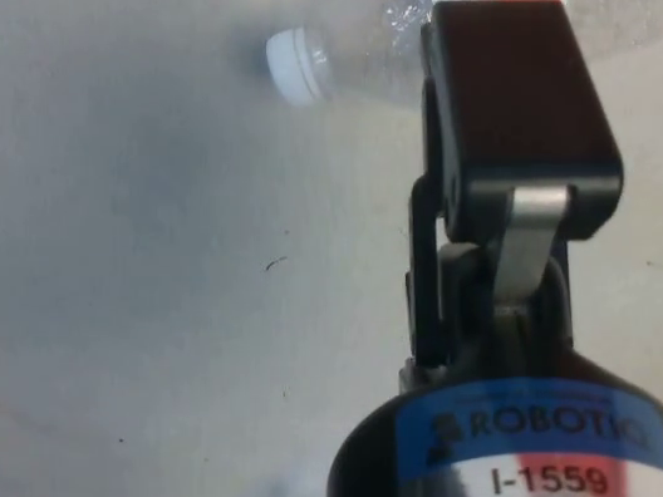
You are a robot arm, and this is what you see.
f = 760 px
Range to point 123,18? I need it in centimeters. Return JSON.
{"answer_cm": 35.7}

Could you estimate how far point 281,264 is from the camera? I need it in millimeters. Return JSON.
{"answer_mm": 457}

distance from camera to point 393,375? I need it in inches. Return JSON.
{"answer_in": 20.7}

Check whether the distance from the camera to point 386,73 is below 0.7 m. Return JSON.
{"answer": true}

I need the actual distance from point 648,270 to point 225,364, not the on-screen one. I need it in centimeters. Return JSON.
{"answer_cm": 27.8}

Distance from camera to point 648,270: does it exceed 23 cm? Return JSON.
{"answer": true}

